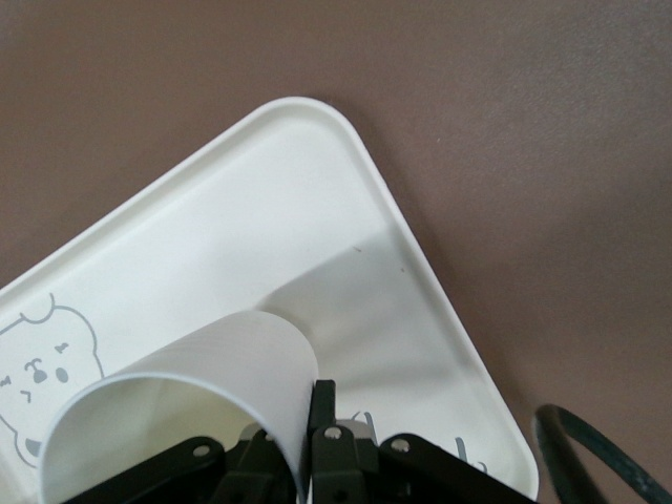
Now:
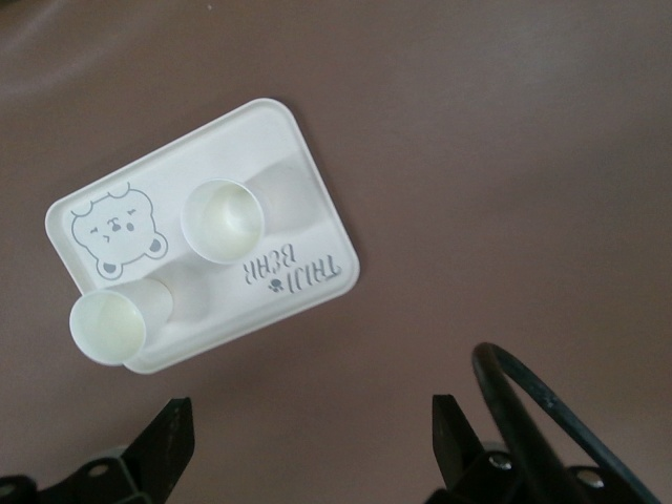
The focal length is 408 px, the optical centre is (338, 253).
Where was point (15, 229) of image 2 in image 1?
out of view
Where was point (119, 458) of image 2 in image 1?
on the gripper
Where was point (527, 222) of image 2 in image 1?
out of view
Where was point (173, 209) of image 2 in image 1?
[132, 341]
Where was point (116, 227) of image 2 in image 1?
[39, 375]
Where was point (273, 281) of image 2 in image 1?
hidden
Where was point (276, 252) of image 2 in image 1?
hidden
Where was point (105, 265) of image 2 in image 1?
[28, 442]
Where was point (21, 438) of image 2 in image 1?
out of view
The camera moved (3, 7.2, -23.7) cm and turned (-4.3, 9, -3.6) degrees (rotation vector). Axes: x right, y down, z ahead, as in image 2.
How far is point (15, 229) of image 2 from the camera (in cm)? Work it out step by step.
Match in image 1: out of view, so can't triangulate
Depth by eye ≈ 45.9 cm
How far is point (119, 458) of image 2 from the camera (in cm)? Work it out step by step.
Match in image 1: it moves with the camera, so can't triangulate
Depth by eye ≈ 11.1 cm
